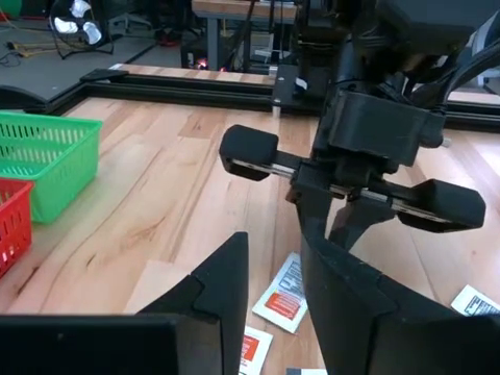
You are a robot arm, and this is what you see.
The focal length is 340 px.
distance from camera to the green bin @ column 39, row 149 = 36.2 cm
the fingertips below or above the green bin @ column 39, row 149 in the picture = below
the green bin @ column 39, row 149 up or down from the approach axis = down
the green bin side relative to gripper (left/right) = left
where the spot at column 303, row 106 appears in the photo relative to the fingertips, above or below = above
